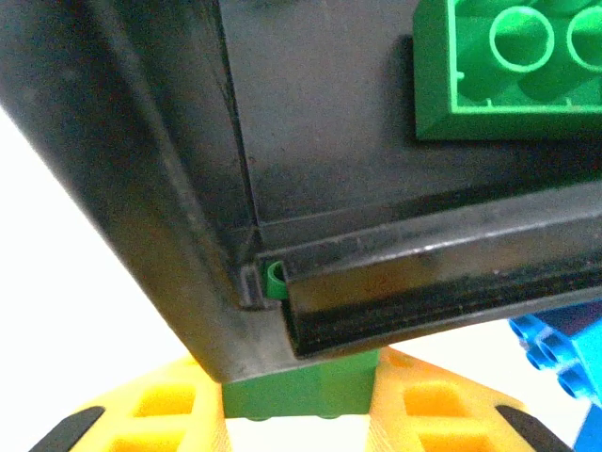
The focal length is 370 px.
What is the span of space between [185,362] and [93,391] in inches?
3.27

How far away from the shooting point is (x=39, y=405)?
0.441 ft

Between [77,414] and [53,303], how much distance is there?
8.4cm

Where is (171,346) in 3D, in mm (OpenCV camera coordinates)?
(-45, 43, 134)

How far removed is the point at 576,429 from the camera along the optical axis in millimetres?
158

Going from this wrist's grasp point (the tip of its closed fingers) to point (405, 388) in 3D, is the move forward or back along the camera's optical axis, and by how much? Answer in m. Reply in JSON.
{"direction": "back", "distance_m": 0.023}

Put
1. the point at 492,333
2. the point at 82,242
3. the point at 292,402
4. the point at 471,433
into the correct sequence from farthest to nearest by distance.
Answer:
the point at 492,333 → the point at 82,242 → the point at 292,402 → the point at 471,433

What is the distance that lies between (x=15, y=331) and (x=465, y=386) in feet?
0.471

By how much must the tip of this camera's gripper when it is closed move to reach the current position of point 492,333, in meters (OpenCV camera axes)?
(0.077, 0.007, 0.052)

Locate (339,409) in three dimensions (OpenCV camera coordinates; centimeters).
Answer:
(0.9, 3.9, 7.9)

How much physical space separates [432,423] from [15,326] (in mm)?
139

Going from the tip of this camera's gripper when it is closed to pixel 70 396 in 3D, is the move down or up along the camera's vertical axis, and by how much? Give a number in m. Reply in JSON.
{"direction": "down", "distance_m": 0.027}

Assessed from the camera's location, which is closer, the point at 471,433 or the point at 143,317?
the point at 471,433

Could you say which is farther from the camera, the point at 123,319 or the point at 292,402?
the point at 123,319

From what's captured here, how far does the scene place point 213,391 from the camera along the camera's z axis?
0.070 metres

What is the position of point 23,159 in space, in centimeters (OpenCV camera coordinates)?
(-8.8, -2.2, 11.8)

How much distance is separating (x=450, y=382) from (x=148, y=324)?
4.08 inches

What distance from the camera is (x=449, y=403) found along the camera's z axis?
65 mm

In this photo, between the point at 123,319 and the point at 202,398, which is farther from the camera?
the point at 123,319

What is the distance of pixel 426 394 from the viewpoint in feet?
0.227

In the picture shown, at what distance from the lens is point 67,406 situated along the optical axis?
13.5 centimetres

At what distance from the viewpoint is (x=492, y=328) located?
0.473 feet

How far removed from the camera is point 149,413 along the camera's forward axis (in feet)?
0.210

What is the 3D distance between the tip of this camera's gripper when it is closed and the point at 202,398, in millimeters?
31

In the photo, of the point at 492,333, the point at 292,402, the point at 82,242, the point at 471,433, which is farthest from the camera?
the point at 492,333

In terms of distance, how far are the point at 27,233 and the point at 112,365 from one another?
0.055 m

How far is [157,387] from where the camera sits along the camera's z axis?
0.226ft
